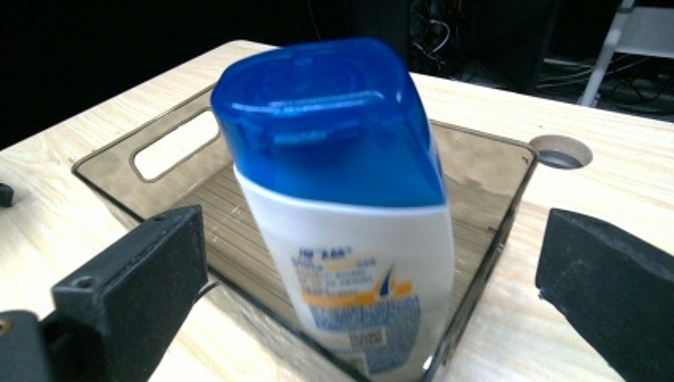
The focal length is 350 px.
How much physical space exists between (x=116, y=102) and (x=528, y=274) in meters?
0.547

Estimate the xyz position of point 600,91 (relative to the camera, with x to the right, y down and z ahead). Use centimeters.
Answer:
(111.2, -41.8, 144.6)

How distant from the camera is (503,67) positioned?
1363 millimetres

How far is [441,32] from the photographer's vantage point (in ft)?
4.841

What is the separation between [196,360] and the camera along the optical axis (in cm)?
20.7

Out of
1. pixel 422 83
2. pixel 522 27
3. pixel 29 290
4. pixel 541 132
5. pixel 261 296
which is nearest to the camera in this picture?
pixel 261 296

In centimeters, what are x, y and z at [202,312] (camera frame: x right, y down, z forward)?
(-8.9, 8.1, 22.9)

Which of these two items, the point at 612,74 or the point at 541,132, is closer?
the point at 541,132

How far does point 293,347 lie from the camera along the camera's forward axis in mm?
162

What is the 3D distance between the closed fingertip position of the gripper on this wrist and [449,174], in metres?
0.149

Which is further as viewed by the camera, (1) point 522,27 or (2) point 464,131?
(1) point 522,27

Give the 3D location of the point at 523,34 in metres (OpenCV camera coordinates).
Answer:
(0.660, -0.551, 1.208)

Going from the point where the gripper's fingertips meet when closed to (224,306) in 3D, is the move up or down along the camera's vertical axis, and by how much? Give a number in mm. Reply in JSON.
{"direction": "down", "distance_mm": 66}

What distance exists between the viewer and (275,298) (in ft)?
0.763

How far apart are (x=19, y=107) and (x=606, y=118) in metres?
1.017

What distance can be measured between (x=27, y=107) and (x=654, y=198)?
1.037 metres

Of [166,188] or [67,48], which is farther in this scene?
[67,48]

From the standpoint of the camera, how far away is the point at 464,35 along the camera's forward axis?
1517mm

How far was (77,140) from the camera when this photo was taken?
427mm

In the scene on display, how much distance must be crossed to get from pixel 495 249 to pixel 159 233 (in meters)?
0.131

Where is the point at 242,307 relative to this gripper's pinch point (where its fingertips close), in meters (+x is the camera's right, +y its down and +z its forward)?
(-0.058, 0.055, 0.069)

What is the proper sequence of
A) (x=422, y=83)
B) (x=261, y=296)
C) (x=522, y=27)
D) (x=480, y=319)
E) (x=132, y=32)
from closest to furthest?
(x=480, y=319)
(x=261, y=296)
(x=422, y=83)
(x=132, y=32)
(x=522, y=27)

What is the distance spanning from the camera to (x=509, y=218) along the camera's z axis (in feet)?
0.519

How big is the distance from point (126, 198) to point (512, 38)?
55.36 inches

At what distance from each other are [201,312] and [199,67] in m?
0.444

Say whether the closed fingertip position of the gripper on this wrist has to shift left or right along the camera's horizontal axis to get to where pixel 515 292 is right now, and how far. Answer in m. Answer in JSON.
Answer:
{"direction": "right", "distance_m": 0.102}

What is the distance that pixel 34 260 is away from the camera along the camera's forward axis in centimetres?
28.8
